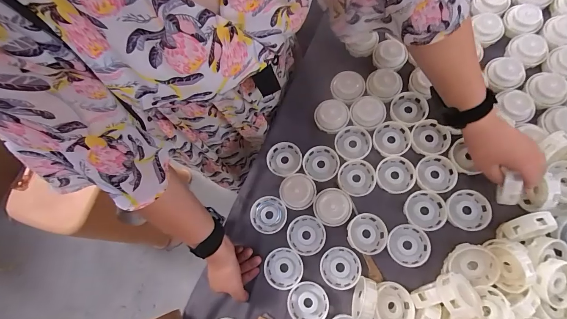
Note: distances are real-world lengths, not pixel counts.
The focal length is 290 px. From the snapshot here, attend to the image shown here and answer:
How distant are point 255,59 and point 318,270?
331 millimetres

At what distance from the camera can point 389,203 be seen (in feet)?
1.572

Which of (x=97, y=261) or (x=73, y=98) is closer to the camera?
(x=73, y=98)

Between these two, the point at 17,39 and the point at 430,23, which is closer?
the point at 17,39

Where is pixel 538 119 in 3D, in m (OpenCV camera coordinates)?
(0.410, -0.063, 0.466)

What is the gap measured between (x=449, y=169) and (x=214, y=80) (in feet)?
1.309

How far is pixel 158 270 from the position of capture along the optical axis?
1.095 metres

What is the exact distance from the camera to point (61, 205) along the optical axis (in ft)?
2.430

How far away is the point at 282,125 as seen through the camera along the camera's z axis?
541mm

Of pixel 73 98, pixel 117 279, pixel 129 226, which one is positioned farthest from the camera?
pixel 117 279

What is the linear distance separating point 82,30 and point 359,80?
1.393ft

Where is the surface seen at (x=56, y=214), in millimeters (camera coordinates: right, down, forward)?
(-574, 139, 735)

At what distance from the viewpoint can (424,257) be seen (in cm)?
44.8

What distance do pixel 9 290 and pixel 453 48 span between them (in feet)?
4.482

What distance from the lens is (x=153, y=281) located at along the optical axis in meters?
1.074

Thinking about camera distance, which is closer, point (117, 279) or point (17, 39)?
point (17, 39)

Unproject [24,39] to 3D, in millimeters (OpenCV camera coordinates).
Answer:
(-167, -77, 188)

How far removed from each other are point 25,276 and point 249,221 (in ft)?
3.250

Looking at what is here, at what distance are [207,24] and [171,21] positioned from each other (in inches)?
1.35

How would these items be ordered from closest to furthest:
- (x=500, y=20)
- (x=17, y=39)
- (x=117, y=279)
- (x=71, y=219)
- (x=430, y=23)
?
(x=17, y=39) → (x=430, y=23) → (x=500, y=20) → (x=71, y=219) → (x=117, y=279)

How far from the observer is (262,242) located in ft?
1.573

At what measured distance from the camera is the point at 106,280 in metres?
1.037

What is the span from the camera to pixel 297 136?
0.526 metres
